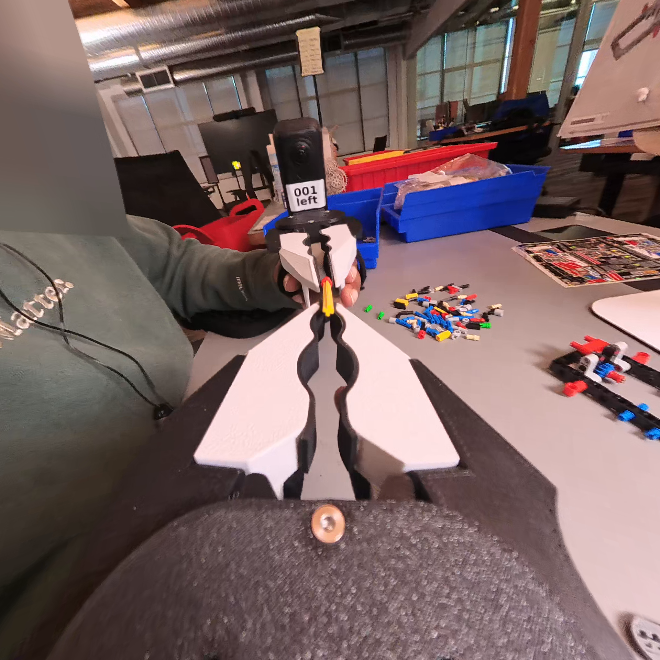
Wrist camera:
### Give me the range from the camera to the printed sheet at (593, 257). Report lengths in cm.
41.6 centimetres

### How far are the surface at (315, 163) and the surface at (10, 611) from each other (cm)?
36.0 centimetres

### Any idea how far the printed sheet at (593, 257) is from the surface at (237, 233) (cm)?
89.4 centimetres

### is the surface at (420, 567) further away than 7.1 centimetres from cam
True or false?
false

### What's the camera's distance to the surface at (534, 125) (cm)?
266.8 centimetres

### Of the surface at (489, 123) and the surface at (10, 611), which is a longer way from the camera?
the surface at (489, 123)

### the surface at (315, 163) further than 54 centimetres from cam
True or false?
false

